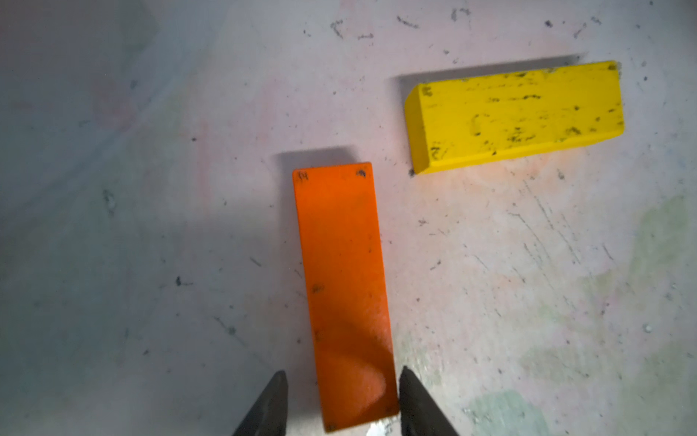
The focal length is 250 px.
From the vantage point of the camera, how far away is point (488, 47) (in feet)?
0.37

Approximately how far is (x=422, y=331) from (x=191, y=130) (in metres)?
0.12

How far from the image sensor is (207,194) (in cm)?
9.2

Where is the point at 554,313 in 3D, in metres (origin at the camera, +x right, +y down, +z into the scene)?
(0.095, 0.041, 0.114)

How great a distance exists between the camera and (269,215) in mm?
95

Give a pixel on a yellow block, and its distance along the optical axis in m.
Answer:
(513,115), 0.098 m

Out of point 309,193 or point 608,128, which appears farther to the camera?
point 608,128

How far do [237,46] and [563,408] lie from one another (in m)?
0.20

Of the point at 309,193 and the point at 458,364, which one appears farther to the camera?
the point at 458,364

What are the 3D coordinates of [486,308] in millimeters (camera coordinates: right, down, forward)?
(61, 37, 109)

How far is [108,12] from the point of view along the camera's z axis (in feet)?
0.29

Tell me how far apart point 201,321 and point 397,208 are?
3.37 inches

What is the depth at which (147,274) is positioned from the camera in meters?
0.09

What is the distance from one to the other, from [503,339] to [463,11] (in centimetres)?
13.3

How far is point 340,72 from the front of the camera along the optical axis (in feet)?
0.33

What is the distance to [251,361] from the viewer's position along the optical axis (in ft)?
0.30

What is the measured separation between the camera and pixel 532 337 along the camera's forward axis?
112mm

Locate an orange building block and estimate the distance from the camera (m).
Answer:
(340, 283), 0.083 m
